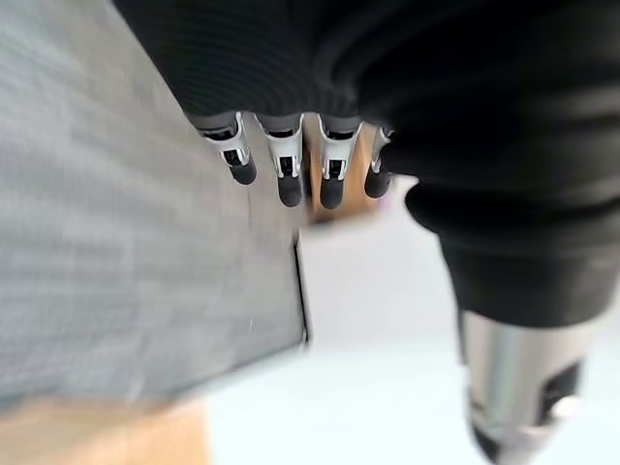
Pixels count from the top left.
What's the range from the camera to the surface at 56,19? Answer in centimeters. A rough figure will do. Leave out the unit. 71
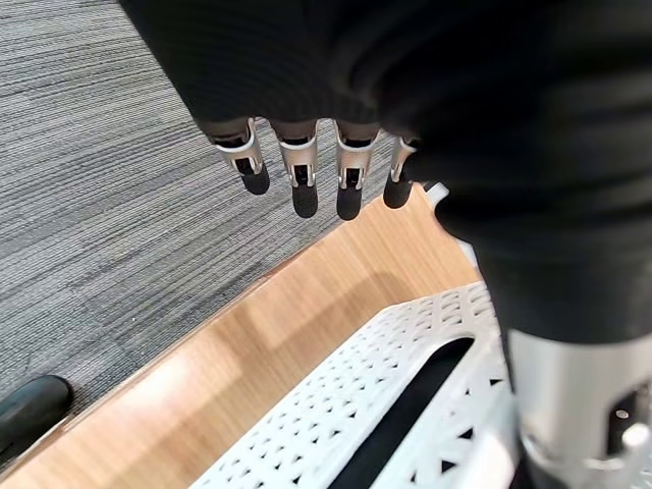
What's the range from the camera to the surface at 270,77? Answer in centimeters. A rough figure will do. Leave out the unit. 7
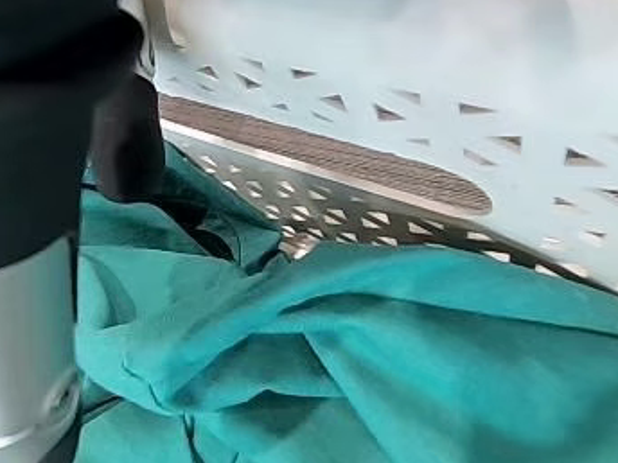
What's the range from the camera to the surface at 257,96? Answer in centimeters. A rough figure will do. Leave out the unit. 15
